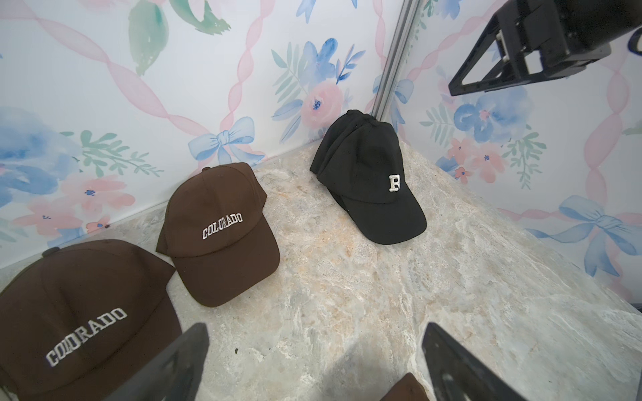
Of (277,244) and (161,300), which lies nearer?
(161,300)

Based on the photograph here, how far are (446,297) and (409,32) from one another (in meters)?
0.607

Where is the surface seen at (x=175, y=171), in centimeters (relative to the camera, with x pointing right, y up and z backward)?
(-28.6, 6.0, -45.6)

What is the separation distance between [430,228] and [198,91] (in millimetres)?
521

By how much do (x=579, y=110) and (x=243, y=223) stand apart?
648 mm

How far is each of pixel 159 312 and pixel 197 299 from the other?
0.049 meters

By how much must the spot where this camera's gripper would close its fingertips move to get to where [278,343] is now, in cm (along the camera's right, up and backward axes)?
(-5.6, -14.1, -23.2)

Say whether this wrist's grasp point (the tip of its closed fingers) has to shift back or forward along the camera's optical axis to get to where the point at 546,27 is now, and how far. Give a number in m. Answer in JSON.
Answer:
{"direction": "forward", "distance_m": 0.090}

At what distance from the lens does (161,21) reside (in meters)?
0.314

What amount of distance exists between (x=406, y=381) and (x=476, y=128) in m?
0.572

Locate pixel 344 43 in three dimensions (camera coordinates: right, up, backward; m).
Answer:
(0.066, 0.349, -0.525)

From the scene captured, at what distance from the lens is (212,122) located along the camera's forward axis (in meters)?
0.445

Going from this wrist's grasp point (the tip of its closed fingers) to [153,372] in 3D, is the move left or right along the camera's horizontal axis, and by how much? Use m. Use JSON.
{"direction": "left", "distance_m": 0.049}

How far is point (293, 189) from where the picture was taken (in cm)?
51.2

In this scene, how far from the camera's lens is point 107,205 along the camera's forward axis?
0.411 meters

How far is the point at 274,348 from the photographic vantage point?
0.324 m

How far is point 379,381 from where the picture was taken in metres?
0.313

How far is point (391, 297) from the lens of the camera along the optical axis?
0.386 m

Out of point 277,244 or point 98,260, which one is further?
point 277,244

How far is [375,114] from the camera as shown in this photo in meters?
0.752

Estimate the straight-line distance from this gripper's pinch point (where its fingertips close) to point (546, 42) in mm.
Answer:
278

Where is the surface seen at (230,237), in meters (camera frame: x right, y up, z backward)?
(-0.140, -0.052, -0.366)

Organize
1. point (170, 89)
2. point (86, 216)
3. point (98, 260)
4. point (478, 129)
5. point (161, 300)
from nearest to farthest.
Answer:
point (98, 260)
point (161, 300)
point (170, 89)
point (86, 216)
point (478, 129)

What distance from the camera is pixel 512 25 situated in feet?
0.656

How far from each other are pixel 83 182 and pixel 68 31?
20.7cm

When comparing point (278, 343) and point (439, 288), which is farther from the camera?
point (439, 288)

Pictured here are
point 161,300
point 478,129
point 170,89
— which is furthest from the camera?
point 478,129
